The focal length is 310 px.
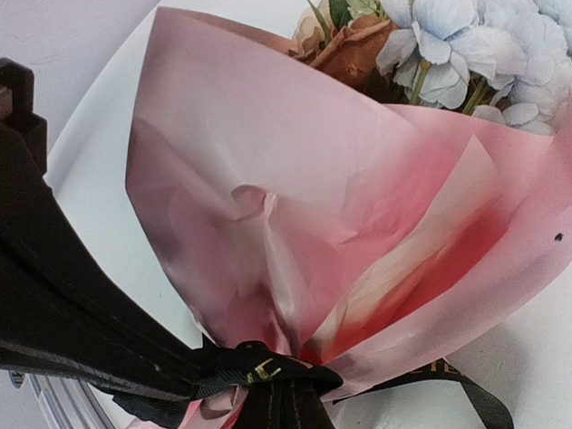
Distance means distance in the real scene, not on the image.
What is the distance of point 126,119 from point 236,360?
0.364 metres

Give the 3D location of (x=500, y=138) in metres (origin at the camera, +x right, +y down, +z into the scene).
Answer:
(0.093, -0.033, 0.111)

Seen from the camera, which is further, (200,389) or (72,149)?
(72,149)

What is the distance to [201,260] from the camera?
0.345ft

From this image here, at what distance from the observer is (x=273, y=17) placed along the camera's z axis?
0.963ft

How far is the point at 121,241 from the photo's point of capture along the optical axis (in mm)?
270

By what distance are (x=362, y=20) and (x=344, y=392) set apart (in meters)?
0.164

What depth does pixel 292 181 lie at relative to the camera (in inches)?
3.49

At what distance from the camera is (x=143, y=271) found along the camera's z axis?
0.799 feet

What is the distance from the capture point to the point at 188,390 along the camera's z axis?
0.069 meters

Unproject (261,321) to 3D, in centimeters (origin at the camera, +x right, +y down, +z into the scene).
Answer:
(-0.9, 3.9, 11.0)

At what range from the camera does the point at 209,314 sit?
0.348 ft

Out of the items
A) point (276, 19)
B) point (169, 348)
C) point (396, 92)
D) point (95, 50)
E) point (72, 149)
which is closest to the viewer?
point (169, 348)

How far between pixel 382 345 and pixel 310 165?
0.059 metres

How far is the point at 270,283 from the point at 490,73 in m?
0.129

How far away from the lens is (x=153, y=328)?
0.218 ft

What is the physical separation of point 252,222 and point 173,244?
2.9 centimetres

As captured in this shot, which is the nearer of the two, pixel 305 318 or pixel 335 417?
pixel 305 318

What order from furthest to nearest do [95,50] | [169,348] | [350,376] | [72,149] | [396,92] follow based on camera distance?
[95,50], [72,149], [396,92], [350,376], [169,348]

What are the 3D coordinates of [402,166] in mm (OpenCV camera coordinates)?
(35, -14, 89)

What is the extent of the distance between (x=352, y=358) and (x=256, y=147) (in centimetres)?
7.2

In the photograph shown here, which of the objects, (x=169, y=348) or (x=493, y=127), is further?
(x=493, y=127)

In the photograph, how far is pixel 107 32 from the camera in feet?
1.485
